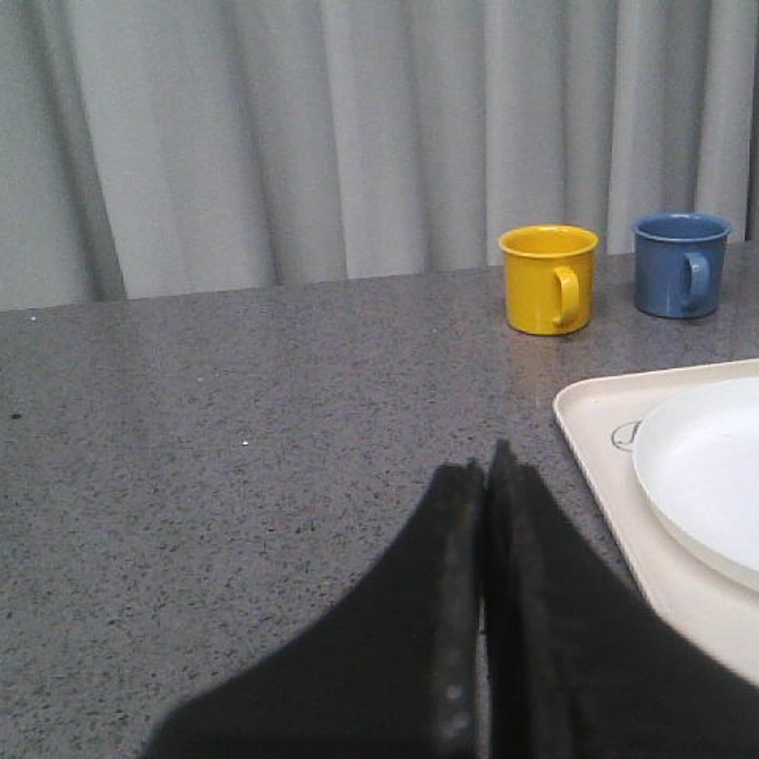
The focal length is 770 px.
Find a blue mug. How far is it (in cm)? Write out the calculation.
Location: (680, 245)
Edges: (636, 265), (721, 265)
Size in the image = 721 - 636 = 85 px
Physical size ≈ 6.5 cm
Depth = focal length × physical size / size in the image = 770 × 6.5 / 85 = 58.9 cm
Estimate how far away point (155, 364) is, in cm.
57.3
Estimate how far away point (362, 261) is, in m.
0.73
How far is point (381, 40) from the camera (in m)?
0.66
